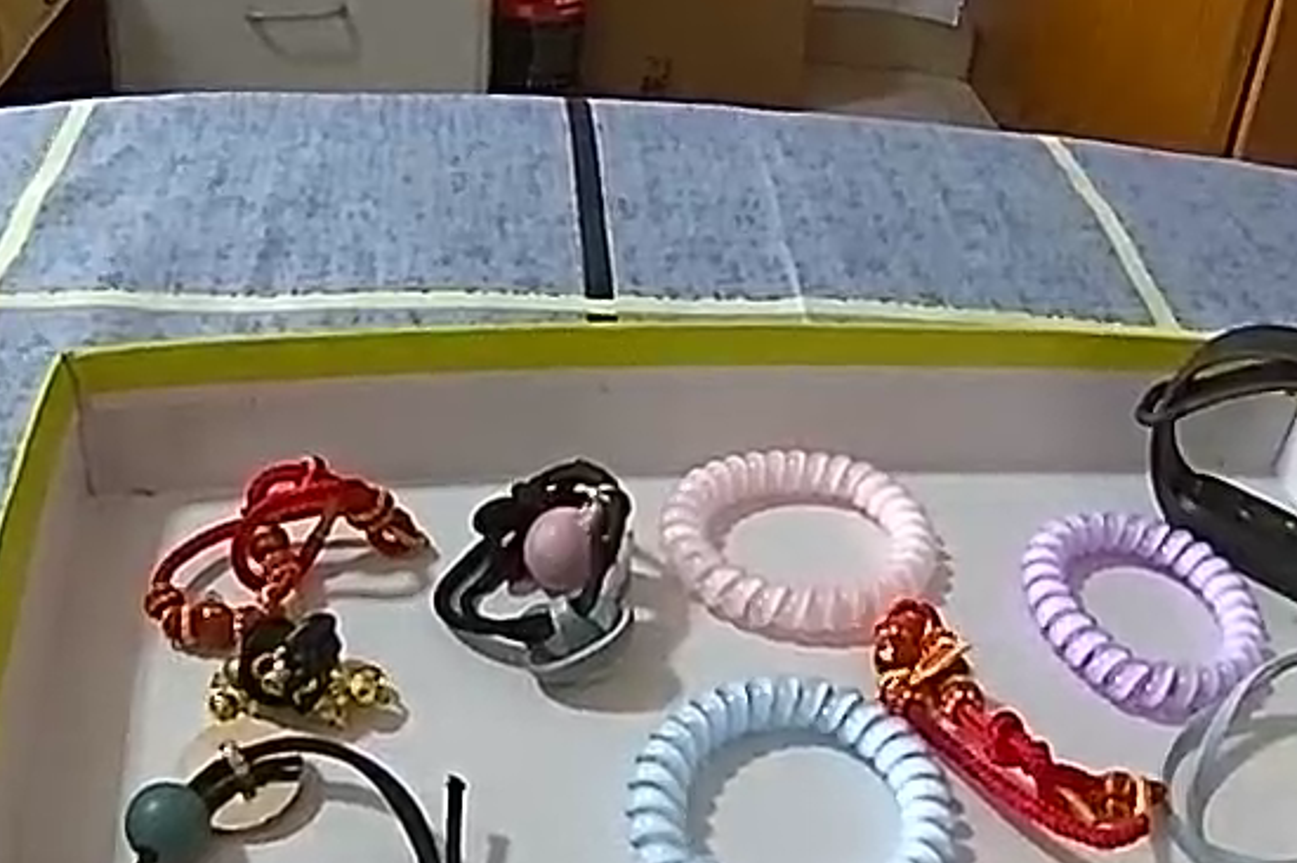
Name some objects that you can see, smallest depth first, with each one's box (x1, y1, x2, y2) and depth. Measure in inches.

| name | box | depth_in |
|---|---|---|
| red braided bracelet | [873, 601, 1158, 854] | 9.6 |
| red braided bracelet | [144, 457, 432, 658] | 10.3 |
| purple coil hair tie | [1021, 512, 1269, 729] | 10.6 |
| pink coil hair tie | [660, 450, 943, 646] | 11.0 |

